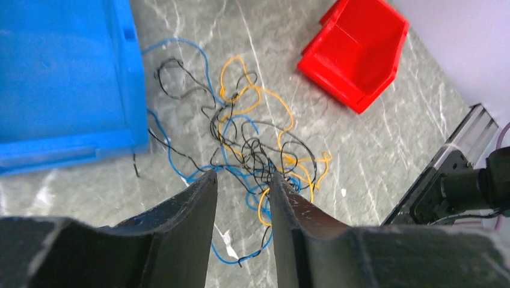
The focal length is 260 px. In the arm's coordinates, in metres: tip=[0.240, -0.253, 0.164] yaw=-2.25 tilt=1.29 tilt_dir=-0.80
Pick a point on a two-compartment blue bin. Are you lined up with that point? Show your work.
Two-compartment blue bin: pixel (73, 112)
Where the gripper would land if lowered vertically: (194, 209)
Offset right in the picture ≈ -0.130 m
Offset up in the picture ≈ 0.086 m
Picture right, in the arm's axes = (cos(yaw), sin(yaw)) = (cos(-2.25), sin(-2.25)) = (-0.628, -0.778)
Picture up, in the arm's axes = (-sin(yaw), cos(yaw)) = (0.778, -0.628)
Move = offset right · picture right + offset up · picture up = -0.130 · (-0.628, -0.778) + 0.086 · (0.778, -0.628) = (0.149, 0.047) m
Target = tip + move = (0.240, -0.253) + (0.149, 0.047) = (0.389, -0.206) m
Distance to move = √(0.149² + 0.047²) = 0.156 m
Lined up (within 0.02 m)? 0.156 ≥ 0.02, so no
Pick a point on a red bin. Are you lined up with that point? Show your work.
Red bin: pixel (351, 54)
Where the gripper would land if lowered vertically: (194, 209)
Offset right in the picture ≈ 0.247 m
Offset up in the picture ≈ 0.282 m
Picture right, in the arm's axes = (cos(yaw), sin(yaw)) = (cos(-2.25), sin(-2.25)) = (-0.628, -0.778)
Picture up, in the arm's axes = (-sin(yaw), cos(yaw)) = (0.778, -0.628)
Move = offset right · picture right + offset up · picture up = 0.247 · (-0.628, -0.778) + 0.282 · (0.778, -0.628) = (0.064, -0.369) m
Target = tip + move = (0.240, -0.253) + (0.064, -0.369) = (0.304, -0.622) m
Distance to move = √(0.064² + (-0.369)²) = 0.375 m
Lined up (within 0.02 m)? 0.375 ≥ 0.02, so no
